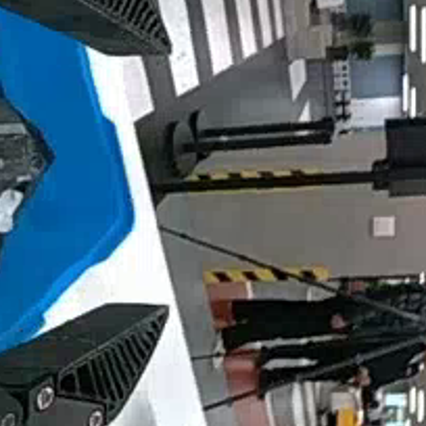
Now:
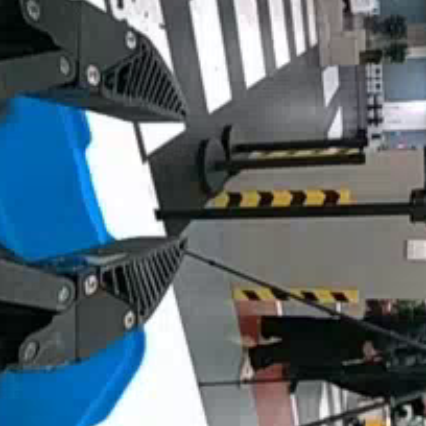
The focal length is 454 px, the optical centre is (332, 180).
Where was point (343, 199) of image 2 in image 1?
[310, 173]
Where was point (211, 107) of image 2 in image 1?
[179, 91]
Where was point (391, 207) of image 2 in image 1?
[356, 176]
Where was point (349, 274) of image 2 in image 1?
[319, 253]
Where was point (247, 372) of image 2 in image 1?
[220, 349]
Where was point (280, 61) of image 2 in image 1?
[247, 51]
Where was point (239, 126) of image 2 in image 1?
[206, 112]
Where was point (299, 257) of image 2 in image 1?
[269, 237]
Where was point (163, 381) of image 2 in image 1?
[147, 282]
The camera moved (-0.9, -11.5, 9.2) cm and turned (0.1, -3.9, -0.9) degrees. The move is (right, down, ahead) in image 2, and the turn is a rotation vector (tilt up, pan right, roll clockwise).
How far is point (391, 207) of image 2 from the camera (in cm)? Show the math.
In image 1: (356, 176)
Lens distortion: small
Corrected for the turn = (356, 176) rotated by (-0.1, 3.9, 0.9) degrees = (387, 177)
Parallax in y = 177 − 207 = -30 px
Pixels from centre = 177 − 180 = -3 px
Depth = (focal length × move down − pixels from centre × move ahead) / parallax = (454 × (-11.5) − (-3) × 9.2) / (-30) = (-5221 − (-27.6)) / (-30) = -5193.4 / (-30) = 173.1 cm
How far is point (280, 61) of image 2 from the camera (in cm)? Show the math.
In image 1: (247, 51)
Lens distortion: small
Corrected for the turn = (247, 51) rotated by (-0.1, 3.9, 0.9) degrees = (281, 52)
Parallax in y = 52 − 61 = -9 px, too small to triangulate
Depth ≈ 432.2 cm
